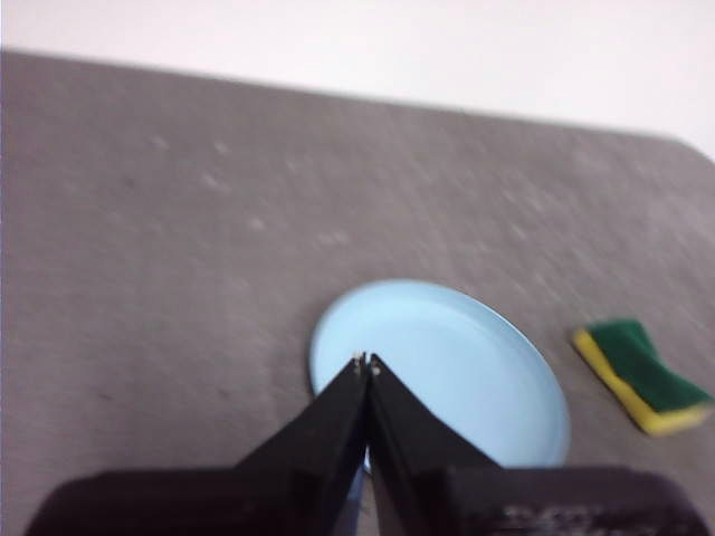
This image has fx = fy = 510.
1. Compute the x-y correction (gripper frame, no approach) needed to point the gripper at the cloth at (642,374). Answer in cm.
23.7 centimeters right and 16.8 centimeters down
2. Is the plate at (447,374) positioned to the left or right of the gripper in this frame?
right
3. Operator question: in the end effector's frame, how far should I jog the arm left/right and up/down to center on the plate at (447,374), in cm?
6.5 centimeters right and 15.5 centimeters down
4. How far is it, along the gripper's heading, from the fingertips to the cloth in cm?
~27.5 centimeters
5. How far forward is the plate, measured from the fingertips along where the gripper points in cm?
~25.2 centimeters
